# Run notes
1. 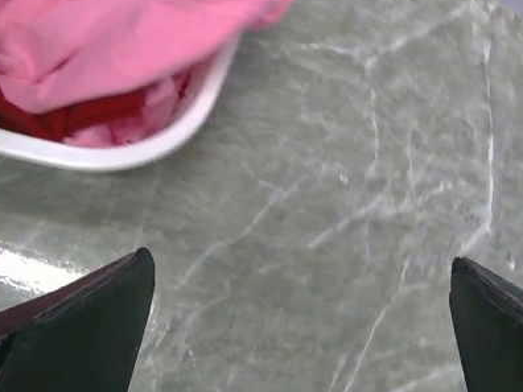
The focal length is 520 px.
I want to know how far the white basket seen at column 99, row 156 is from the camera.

28.1 centimetres

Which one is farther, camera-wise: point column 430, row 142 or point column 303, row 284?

point column 430, row 142

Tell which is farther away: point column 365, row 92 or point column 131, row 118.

point column 365, row 92

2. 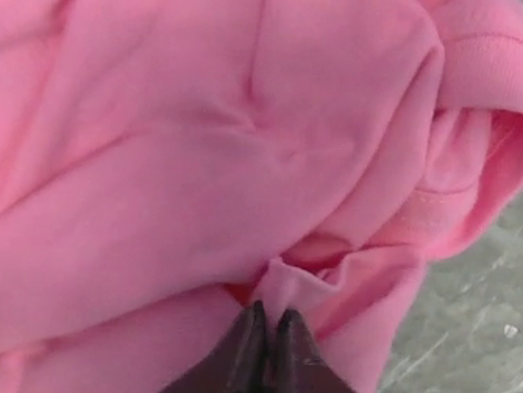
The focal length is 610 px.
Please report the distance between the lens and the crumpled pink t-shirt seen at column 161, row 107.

16.6 centimetres

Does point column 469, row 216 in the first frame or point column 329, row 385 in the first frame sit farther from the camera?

point column 469, row 216 in the first frame

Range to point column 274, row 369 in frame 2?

10.1 centimetres

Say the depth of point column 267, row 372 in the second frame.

10.0 centimetres

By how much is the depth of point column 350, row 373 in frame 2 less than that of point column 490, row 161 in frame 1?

31.1 centimetres

